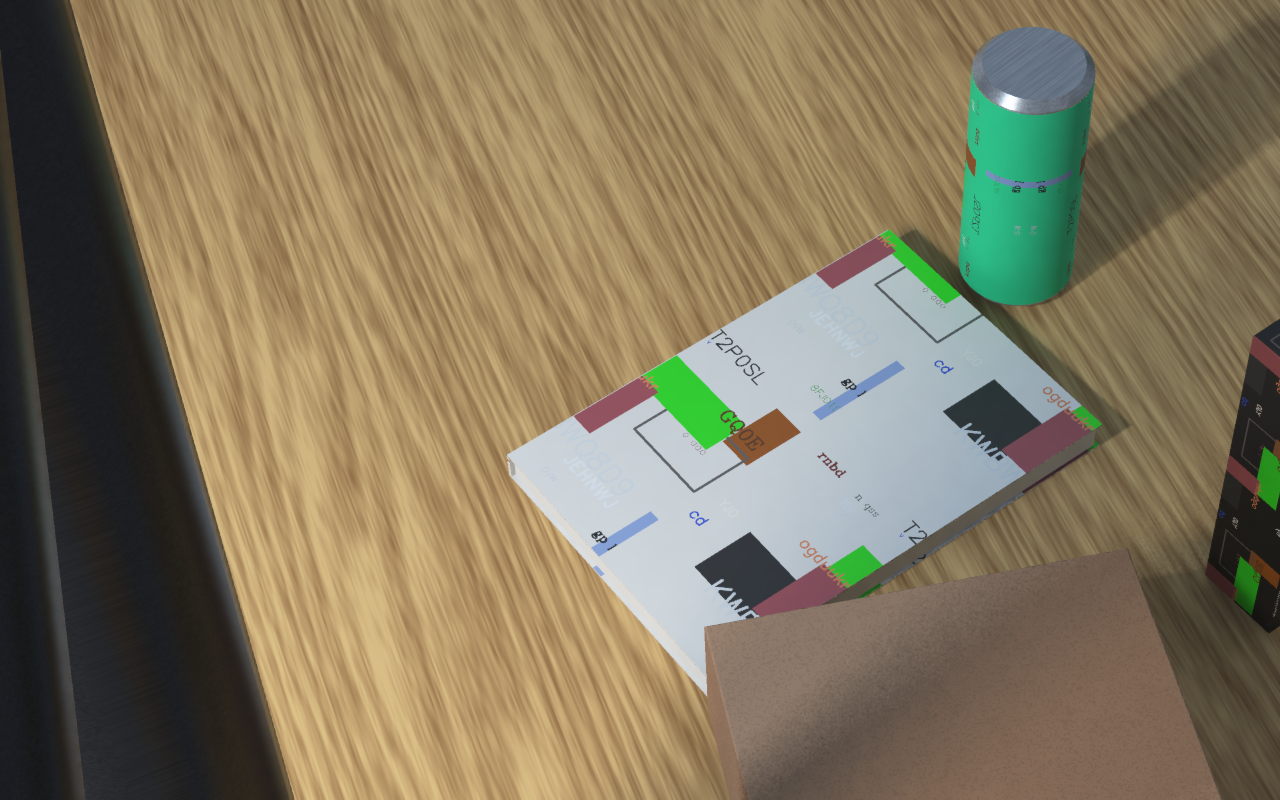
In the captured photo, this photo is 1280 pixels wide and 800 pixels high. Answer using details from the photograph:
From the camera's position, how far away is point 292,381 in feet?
4.146

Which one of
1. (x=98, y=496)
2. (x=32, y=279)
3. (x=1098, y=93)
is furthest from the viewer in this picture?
(x=1098, y=93)

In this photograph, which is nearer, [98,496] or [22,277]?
[22,277]

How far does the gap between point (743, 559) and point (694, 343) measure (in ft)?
0.448

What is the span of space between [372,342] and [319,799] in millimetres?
244

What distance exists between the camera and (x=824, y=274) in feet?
4.164

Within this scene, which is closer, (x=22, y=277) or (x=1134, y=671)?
(x=22, y=277)

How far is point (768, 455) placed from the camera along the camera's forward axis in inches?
47.43

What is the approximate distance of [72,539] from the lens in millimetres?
673

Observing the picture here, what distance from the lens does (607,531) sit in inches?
46.56

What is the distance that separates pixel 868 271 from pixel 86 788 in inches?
24.32

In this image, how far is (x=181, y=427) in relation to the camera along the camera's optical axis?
692 mm

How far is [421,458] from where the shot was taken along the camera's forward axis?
1.232 m

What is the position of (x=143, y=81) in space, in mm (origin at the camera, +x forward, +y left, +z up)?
(1392, 252, 162)

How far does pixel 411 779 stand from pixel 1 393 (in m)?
0.639

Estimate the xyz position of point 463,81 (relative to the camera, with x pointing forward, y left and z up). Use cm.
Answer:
(138.2, 8.9, 16.0)

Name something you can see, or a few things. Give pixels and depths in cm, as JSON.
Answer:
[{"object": "book", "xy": [803, 450], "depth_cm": 120.5}]

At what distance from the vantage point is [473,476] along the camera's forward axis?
122.4 cm
